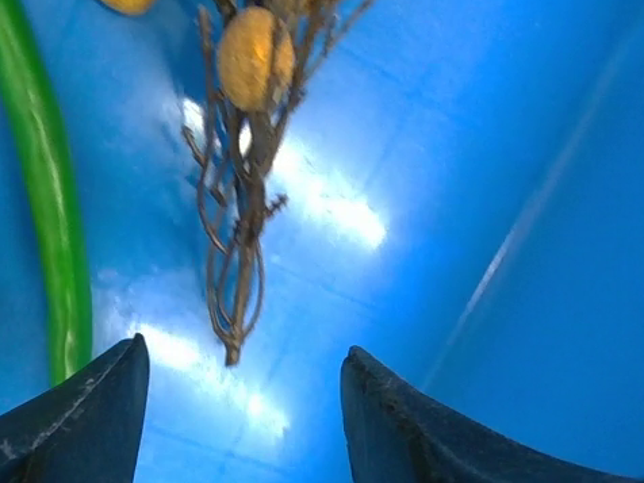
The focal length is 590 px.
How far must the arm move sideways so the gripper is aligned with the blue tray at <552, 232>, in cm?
right by 11.3 centimeters
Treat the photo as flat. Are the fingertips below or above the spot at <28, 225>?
below
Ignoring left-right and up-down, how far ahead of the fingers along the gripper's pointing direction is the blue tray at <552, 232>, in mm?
about 72 millimeters
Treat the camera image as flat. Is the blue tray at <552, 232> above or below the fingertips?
above
